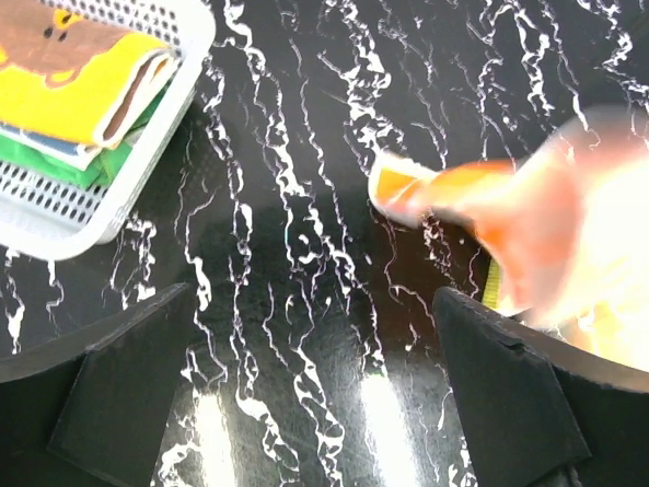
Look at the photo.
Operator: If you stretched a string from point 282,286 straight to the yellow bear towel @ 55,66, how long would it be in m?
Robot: roughly 0.299 metres
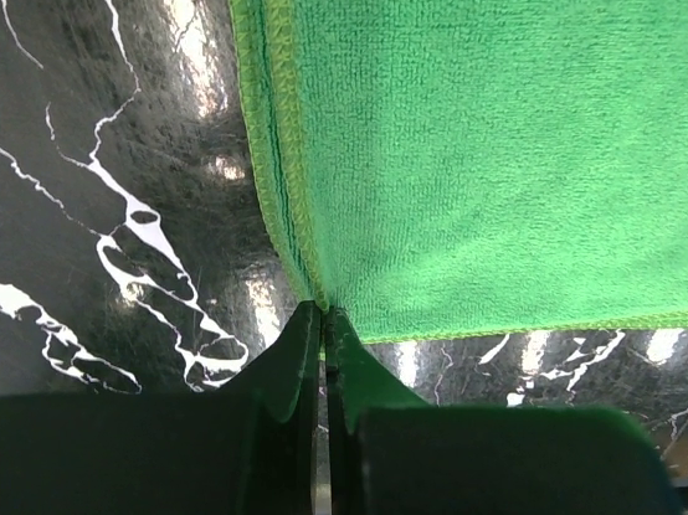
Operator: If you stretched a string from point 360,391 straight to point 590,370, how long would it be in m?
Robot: roughly 0.154 metres
